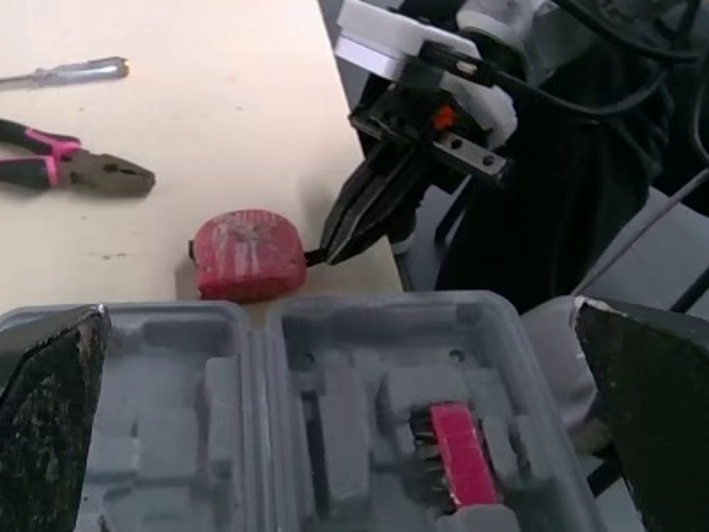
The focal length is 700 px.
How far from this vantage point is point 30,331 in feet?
0.26

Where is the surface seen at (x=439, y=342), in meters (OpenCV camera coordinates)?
(0.038, 0.035, 0.321)

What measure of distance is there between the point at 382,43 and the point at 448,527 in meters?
0.20

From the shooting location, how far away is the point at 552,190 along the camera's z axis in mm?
821

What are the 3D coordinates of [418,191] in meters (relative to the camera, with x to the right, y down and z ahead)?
(0.031, -0.037, 0.353)

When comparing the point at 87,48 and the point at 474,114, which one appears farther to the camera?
the point at 87,48

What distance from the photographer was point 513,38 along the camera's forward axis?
34.7 centimetres

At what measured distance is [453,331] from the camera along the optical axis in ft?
1.07

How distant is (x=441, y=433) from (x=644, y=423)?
0.628ft

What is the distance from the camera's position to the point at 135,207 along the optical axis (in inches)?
15.14

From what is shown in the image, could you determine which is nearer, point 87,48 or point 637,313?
point 637,313

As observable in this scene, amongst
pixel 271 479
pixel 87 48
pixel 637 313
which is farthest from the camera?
pixel 87 48

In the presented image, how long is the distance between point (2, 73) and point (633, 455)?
514 mm

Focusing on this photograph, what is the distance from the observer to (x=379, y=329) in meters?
0.32

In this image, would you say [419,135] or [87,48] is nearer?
[419,135]

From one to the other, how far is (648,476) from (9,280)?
32.3 centimetres

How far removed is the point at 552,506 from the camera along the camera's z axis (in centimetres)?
26.5

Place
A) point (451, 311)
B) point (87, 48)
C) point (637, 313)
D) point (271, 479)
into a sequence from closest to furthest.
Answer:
point (637, 313) < point (271, 479) < point (451, 311) < point (87, 48)

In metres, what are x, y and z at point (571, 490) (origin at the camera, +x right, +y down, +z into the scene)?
(0.080, 0.084, 0.268)

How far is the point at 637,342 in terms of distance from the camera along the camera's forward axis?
9.1 cm

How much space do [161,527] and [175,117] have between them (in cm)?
29.1

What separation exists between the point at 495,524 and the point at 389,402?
0.207 feet

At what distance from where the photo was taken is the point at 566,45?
362mm
